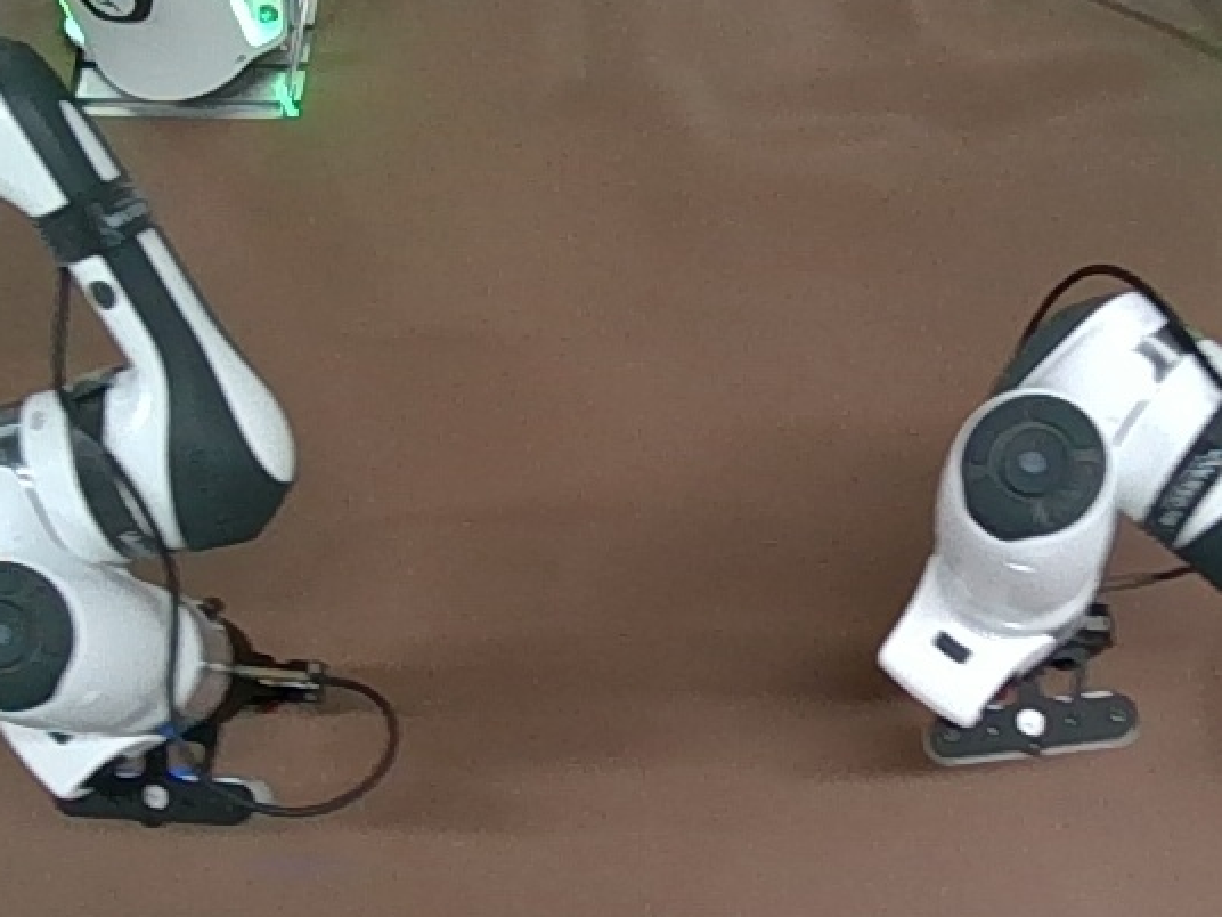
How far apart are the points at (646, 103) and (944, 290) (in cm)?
30.0
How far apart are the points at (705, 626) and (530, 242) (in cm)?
36.3
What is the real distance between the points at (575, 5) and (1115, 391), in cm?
78.6
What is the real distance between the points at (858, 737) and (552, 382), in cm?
37.5
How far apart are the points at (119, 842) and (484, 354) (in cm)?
45.6
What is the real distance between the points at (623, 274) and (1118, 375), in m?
0.60
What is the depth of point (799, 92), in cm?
125.3
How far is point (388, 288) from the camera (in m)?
1.20
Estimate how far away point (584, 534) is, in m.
1.14
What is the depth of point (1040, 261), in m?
1.21
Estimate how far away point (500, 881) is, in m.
1.05
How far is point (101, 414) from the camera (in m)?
0.73
